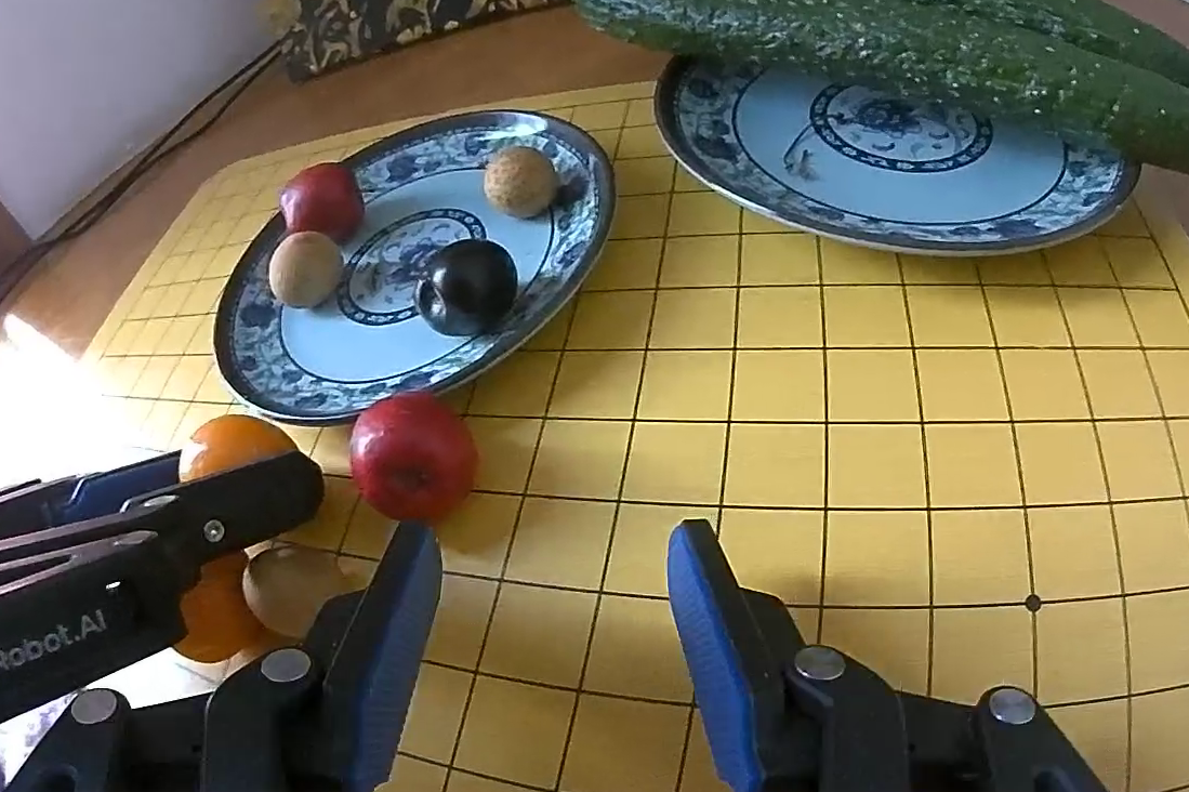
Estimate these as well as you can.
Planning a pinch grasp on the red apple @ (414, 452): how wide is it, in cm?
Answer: Approx. 3.0cm
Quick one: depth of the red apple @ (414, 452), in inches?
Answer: Approx. 5.6in
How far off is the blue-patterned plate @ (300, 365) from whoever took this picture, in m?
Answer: Approx. 0.206m
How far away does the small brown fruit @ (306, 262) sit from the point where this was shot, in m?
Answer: Approx. 0.210m
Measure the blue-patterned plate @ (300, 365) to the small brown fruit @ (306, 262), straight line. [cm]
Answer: Approx. 3.5cm
